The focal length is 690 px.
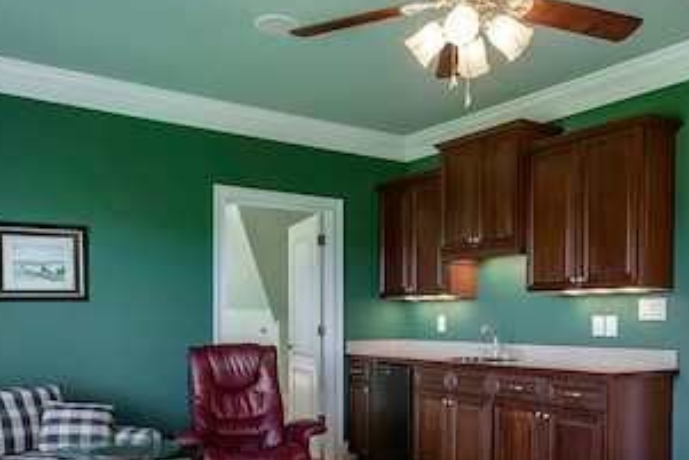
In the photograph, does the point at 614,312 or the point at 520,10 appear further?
the point at 614,312

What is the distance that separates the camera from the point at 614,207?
4104mm

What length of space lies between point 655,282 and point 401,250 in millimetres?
2213

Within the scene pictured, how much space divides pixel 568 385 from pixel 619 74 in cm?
194

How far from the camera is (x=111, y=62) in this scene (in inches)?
171

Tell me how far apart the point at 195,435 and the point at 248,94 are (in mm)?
2384

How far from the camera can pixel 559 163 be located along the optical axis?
4424 mm

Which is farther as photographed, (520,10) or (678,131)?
(678,131)

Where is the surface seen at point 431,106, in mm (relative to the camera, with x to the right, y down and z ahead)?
(638, -876, 5215)

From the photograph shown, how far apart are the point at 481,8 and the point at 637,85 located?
2298mm

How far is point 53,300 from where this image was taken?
4368 mm

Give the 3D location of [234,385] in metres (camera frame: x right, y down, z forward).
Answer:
(-0.69, 0.99, 4.30)

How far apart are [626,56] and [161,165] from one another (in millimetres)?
3041

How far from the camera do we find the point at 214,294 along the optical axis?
4.97 meters

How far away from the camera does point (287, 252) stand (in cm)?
682

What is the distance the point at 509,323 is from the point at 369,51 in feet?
7.28

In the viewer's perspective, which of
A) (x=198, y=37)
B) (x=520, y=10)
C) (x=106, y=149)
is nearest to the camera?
(x=520, y=10)

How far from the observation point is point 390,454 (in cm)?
503

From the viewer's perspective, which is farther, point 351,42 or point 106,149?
point 106,149

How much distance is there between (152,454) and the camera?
2867mm

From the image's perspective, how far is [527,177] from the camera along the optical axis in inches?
183

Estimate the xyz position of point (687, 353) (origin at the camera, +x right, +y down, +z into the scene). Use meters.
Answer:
(1.97, 0.72, 3.92)

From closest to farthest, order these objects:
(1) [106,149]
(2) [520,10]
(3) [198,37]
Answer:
(2) [520,10] → (3) [198,37] → (1) [106,149]
